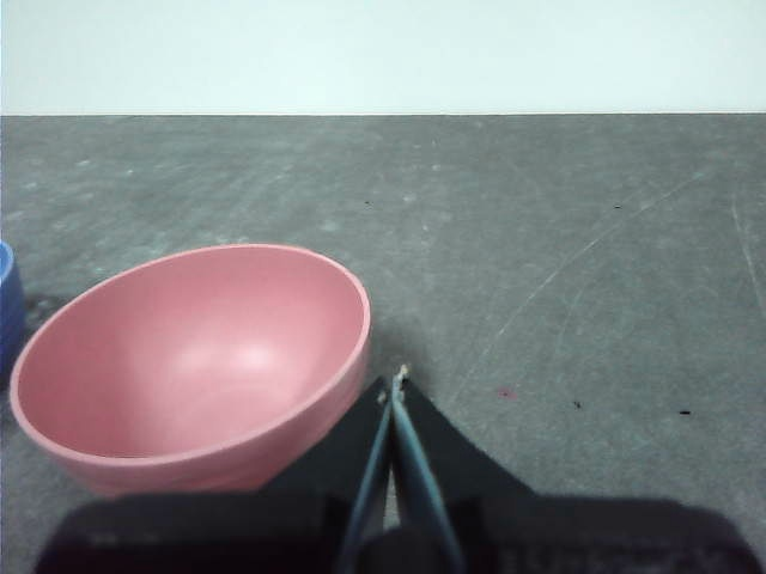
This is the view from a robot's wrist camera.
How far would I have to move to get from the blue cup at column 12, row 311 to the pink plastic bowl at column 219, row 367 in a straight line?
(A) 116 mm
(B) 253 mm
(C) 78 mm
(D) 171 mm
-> A
